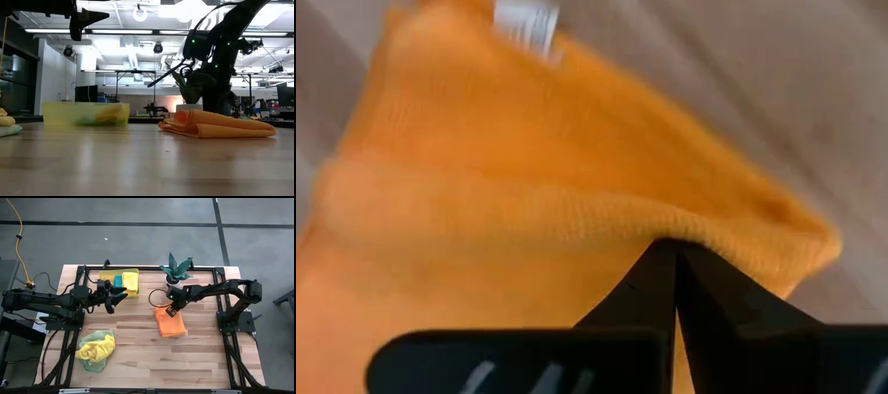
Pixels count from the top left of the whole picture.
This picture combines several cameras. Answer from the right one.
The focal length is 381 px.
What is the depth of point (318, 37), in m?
0.142
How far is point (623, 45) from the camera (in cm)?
12.7
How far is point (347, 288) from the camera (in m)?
0.146
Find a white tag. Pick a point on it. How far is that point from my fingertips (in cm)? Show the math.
Where the fingertips would meet: at (678, 249), depth ≈ 10.9 cm
White tag: at (528, 21), depth ≈ 12.5 cm
Forward = object depth − fingertip depth = 12.5 − 10.9 = 1.6 cm
Right of the fingertips ≈ -4.8 cm
Down from the fingertips ≈ -7.2 cm
Straight-line distance = √(forward² + right² + down²) = √(1.6² + (-4.8)² + (-7.2)²) = 8.8 cm
